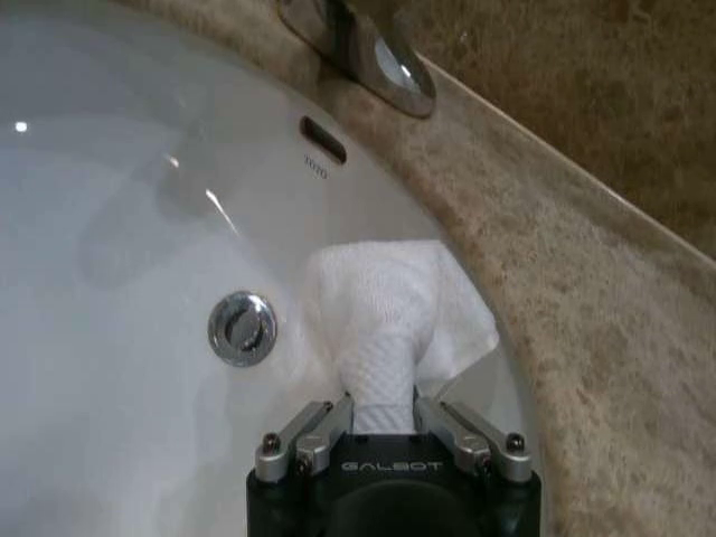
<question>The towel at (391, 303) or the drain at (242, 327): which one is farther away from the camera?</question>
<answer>the drain</answer>
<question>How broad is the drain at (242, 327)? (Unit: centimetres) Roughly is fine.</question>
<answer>around 6 centimetres</answer>
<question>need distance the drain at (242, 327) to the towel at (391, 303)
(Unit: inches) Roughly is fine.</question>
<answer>around 8 inches</answer>
